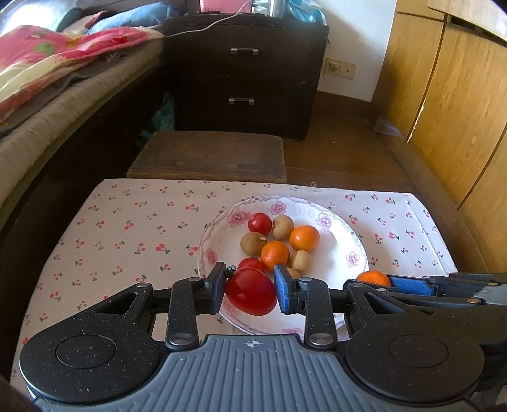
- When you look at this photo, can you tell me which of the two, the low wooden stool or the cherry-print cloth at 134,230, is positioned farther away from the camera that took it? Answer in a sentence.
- Of the pair the low wooden stool and the cherry-print cloth at 134,230, the one farther out is the low wooden stool.
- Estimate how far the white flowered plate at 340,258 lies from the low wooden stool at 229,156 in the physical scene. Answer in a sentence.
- The segment joining the low wooden stool at 229,156 and the white flowered plate at 340,258 has a length of 10.3 in.
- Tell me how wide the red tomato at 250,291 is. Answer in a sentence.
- To grasp the red tomato at 250,291, the gripper must open about 1.3 in.
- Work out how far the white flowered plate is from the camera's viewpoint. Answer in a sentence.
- In this image, the depth of the white flowered plate is roughly 10.6 in.
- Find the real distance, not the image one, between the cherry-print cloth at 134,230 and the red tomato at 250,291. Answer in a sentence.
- The real-world distance between the cherry-print cloth at 134,230 and the red tomato at 250,291 is approximately 8.9 in.
